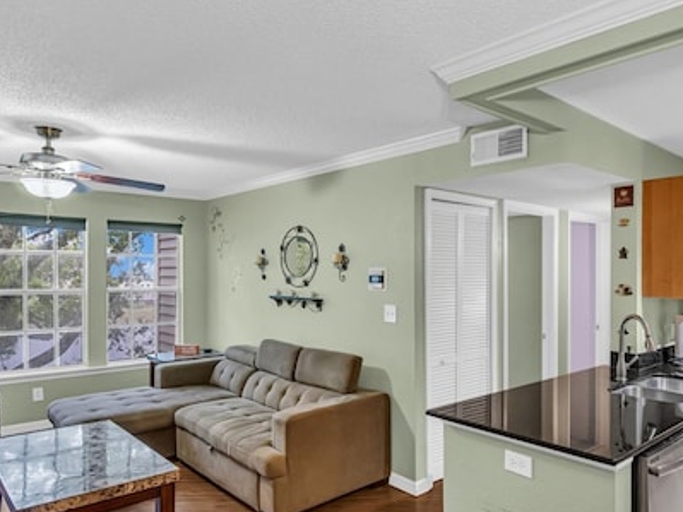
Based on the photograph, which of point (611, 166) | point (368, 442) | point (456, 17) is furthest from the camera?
point (368, 442)

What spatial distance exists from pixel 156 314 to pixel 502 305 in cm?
394

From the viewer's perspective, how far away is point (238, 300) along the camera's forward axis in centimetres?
598

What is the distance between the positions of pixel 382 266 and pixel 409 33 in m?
2.22

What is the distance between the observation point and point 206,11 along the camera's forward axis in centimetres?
198

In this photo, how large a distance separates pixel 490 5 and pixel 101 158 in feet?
11.9

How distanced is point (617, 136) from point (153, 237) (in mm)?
5021

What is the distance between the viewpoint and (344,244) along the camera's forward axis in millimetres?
4439

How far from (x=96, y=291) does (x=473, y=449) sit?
478 centimetres

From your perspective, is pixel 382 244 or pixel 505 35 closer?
pixel 505 35

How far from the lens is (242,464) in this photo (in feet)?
12.1

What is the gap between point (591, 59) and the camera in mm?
1871

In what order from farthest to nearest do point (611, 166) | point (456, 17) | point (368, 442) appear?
1. point (368, 442)
2. point (611, 166)
3. point (456, 17)

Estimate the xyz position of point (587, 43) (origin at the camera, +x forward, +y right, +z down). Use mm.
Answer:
(1858, 879, -759)

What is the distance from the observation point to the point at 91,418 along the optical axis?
4408mm

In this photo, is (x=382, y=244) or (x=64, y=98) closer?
(x=64, y=98)

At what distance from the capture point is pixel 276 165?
4745 millimetres

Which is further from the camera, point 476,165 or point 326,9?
point 476,165

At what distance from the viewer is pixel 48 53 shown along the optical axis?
248cm

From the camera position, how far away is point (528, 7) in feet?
5.88

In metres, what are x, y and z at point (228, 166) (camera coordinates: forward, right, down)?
(4.83, -0.93, -0.75)

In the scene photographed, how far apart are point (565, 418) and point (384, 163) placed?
7.68 ft

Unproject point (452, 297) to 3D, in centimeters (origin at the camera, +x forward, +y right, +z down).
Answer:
(403, 84, 31)
